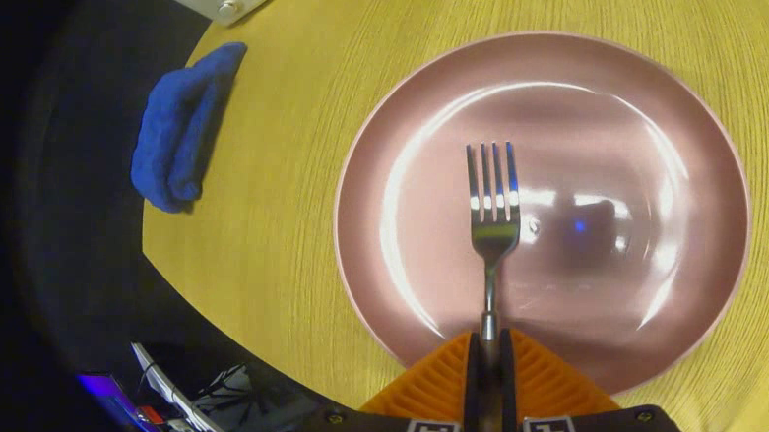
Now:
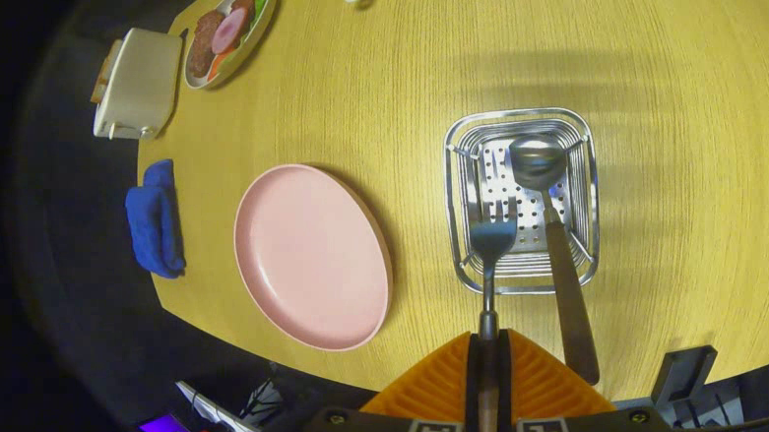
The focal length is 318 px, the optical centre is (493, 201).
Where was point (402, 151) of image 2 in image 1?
[730, 90]
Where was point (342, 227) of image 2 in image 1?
[641, 171]
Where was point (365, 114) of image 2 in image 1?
[673, 32]
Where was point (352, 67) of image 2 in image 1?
out of view
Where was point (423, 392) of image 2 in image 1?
on the gripper
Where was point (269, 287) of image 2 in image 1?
[387, 268]
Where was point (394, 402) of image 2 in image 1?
on the gripper
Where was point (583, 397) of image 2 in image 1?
on the gripper
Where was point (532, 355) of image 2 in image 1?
on the gripper
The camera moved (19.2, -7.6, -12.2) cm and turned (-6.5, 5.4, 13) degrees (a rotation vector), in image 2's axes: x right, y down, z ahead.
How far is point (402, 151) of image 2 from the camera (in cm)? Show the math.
Same point in image 1: (730, 90)
Lens distortion: too large to triangulate
Depth ≈ 26.8 cm
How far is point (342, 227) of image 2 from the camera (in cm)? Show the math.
Same point in image 1: (641, 171)
Lens distortion: too large to triangulate
Depth ≈ 26.9 cm
